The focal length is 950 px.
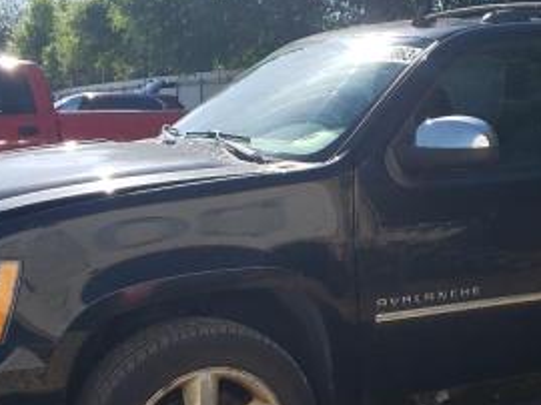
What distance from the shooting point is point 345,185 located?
328 cm

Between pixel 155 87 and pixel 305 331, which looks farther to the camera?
pixel 155 87

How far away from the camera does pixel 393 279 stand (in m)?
3.33

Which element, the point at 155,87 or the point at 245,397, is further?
the point at 155,87

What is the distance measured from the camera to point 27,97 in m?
10.7

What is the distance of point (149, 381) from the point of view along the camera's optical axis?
2.99 meters

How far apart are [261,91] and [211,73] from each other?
86.1 feet

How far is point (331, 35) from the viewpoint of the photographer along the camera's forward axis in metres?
4.36

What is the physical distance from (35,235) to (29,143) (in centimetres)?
799

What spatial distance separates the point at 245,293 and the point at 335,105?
0.83 m

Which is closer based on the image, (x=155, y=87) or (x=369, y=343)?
(x=369, y=343)

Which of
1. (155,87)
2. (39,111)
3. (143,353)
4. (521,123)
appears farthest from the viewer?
(155,87)

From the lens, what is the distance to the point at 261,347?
3.12 meters

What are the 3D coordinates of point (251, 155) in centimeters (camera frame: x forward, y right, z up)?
(350, -6, 17)

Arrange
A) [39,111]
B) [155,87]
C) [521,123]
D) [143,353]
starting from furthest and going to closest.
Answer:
1. [155,87]
2. [39,111]
3. [521,123]
4. [143,353]

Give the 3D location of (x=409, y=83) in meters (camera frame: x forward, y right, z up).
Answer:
(3.49, 0.51, 0.44)

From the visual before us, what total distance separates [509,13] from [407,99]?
0.92 metres

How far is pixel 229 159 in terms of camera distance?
11.5ft

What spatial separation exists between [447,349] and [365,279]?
1.48 feet

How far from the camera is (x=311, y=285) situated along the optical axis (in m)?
3.23

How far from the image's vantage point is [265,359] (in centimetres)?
313

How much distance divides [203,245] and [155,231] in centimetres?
16

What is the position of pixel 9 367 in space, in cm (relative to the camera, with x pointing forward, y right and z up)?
(293, -77, -50)
